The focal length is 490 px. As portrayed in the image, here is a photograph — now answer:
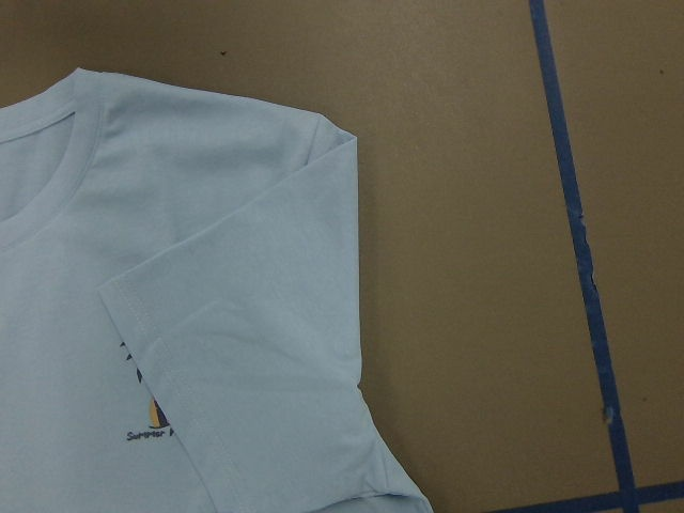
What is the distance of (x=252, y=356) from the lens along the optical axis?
0.313 metres

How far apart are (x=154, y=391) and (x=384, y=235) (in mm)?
175

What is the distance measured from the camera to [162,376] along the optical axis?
0.310 metres

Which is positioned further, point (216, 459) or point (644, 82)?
point (644, 82)

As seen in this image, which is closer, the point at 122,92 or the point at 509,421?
the point at 509,421

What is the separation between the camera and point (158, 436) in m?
0.307

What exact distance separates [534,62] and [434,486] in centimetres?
28.5

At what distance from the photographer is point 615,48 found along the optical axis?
336 millimetres

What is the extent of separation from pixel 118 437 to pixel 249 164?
191 mm

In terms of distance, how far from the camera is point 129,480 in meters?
0.302

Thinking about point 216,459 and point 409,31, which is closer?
point 216,459

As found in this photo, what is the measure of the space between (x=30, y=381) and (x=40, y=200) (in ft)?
0.382

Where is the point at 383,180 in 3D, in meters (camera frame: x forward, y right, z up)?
(0.327, 0.026, 0.050)

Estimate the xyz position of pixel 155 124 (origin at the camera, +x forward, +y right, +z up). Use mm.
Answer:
(330, -125, 87)

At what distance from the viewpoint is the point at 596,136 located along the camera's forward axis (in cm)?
32.9

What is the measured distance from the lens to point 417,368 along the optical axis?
1.027 feet

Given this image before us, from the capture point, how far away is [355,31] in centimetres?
33.8

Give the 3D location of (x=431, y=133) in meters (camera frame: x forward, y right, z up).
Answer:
(0.330, 0.059, 0.081)

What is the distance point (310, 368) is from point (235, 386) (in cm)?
4.8

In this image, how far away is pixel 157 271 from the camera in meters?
0.319

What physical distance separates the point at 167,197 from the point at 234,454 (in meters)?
0.170
